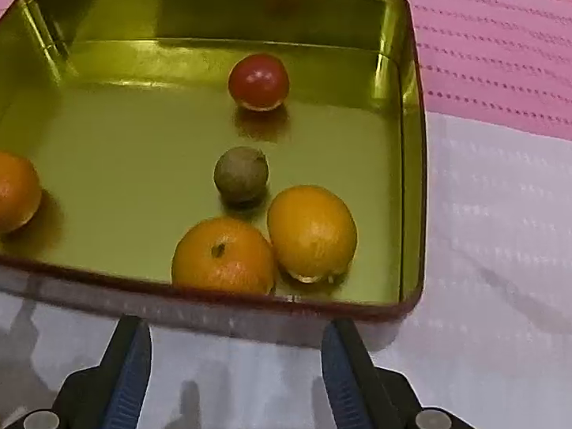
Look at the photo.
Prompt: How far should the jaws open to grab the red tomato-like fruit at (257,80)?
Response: roughly 3.0 cm

